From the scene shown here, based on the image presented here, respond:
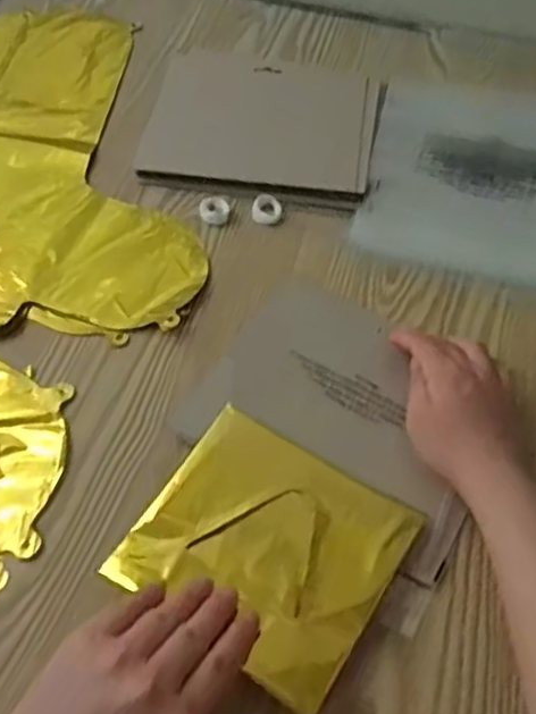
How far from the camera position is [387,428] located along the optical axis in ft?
1.556

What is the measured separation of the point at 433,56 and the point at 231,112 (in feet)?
0.728

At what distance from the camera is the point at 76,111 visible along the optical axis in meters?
0.676

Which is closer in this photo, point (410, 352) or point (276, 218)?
point (410, 352)

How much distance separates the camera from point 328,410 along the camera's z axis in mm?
487

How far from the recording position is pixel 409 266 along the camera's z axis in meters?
0.568

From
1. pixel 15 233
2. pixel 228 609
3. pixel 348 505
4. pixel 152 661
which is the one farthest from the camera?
pixel 15 233

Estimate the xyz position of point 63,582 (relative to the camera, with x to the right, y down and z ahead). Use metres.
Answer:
(-0.121, 0.134, 0.429)

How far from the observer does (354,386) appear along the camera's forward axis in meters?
0.499

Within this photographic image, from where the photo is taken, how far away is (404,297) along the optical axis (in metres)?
0.551

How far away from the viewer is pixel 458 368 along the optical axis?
455mm

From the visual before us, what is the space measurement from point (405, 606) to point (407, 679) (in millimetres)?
38

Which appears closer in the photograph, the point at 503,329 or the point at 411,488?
the point at 411,488

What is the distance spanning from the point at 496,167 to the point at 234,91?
0.832 feet

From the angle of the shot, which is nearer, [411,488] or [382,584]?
[382,584]

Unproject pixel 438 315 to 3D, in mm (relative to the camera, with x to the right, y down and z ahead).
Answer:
(130, -32, 542)

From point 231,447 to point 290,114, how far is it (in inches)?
13.54

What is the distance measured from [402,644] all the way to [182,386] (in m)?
0.217

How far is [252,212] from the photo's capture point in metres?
0.592

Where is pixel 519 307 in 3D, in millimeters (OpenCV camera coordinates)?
(193, -38, 546)

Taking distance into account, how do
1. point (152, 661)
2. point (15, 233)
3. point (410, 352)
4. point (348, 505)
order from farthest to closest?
point (15, 233) → point (410, 352) → point (348, 505) → point (152, 661)

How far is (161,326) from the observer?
1.712ft

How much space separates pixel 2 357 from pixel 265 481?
21.7 centimetres
